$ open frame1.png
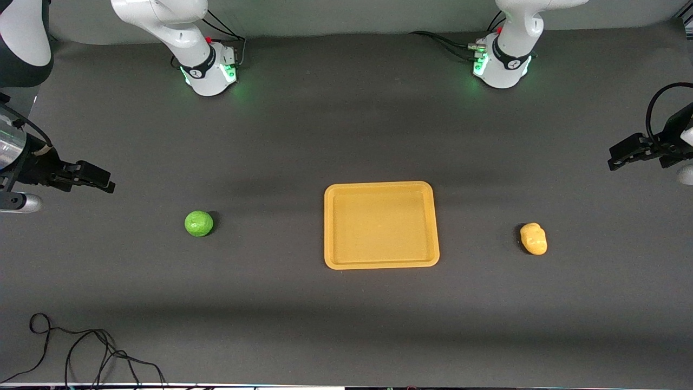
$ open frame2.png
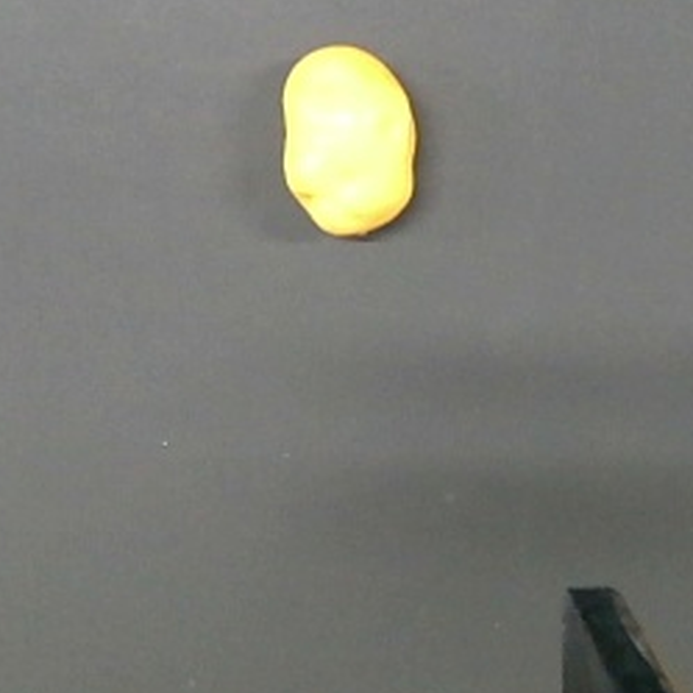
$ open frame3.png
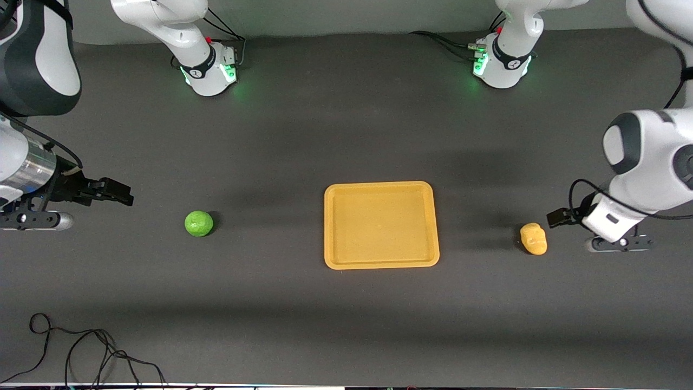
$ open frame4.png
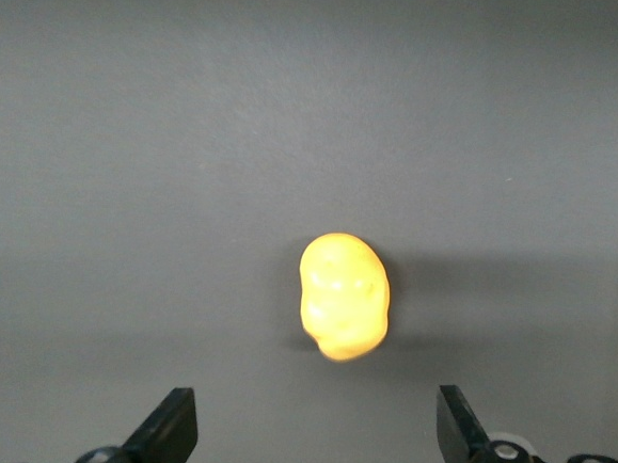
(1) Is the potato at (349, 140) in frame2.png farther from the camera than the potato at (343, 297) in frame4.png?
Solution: yes
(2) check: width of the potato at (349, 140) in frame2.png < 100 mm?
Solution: yes
